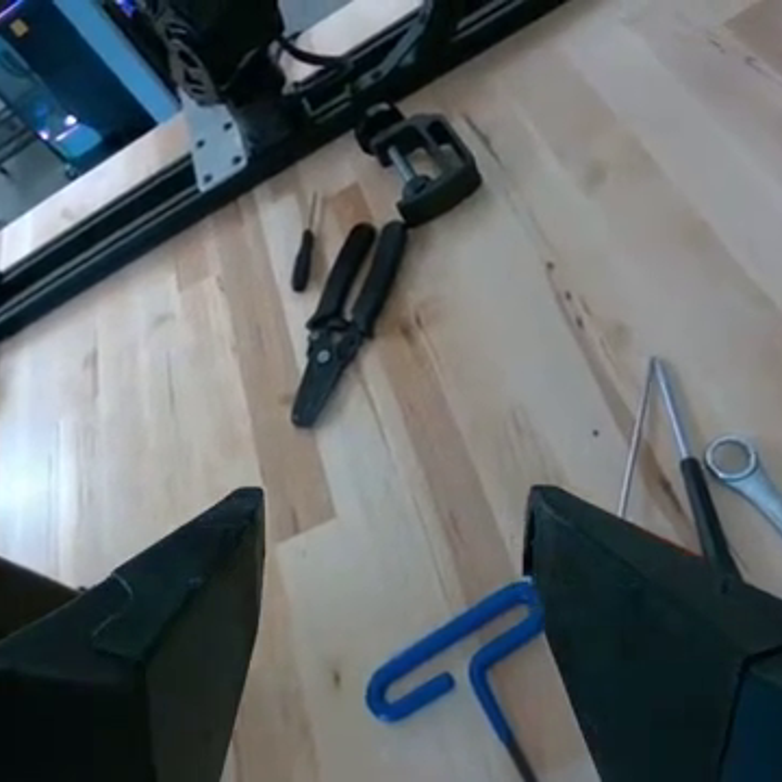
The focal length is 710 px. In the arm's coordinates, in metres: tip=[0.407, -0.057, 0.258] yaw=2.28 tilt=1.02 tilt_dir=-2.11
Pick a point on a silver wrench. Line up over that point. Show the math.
Silver wrench: at (743, 478)
Going straight down, the gripper lands at: (650, 737)
Error right in the picture ≈ 0.066 m
Error up in the picture ≈ 0.104 m
Picture right, in the arm's axes = (cos(yaw), sin(yaw)) = (cos(2.28), sin(2.28)) = (-0.651, 0.759)
Picture up, in the arm's axes = (-sin(yaw), cos(yaw)) = (-0.759, -0.651)
Move = error right · picture right + error up · picture up = 0.066 · (-0.651, 0.759) + 0.104 · (-0.759, -0.651) = (-0.122, -0.018) m
Target = tip + move = (0.407, -0.057) + (-0.122, -0.018) = (0.285, -0.075) m
Length of the move = √((-0.122)² + (-0.018)²) = 0.123 m
Lined up before moving (within 0.02 m)? 0.123 ≥ 0.02, so no
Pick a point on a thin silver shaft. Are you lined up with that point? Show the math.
Thin silver shaft: at (644, 411)
Going straight down, the gripper lands at: (650, 737)
Error right in the picture ≈ 0.032 m
Error up in the picture ≈ 0.151 m
Picture right, in the arm's axes = (cos(yaw), sin(yaw)) = (cos(2.28), sin(2.28)) = (-0.651, 0.759)
Picture up, in the arm's axes = (-sin(yaw), cos(yaw)) = (-0.759, -0.651)
Move = error right · picture right + error up · picture up = 0.032 · (-0.651, 0.759) + 0.151 · (-0.759, -0.651) = (-0.135, -0.074) m
Target = tip + move = (0.407, -0.057) + (-0.135, -0.074) = (0.272, -0.131) m
Length of the move = √((-0.135)² + (-0.074)²) = 0.154 m
Lined up (within 0.02 m)? 0.154 ≥ 0.02, so no
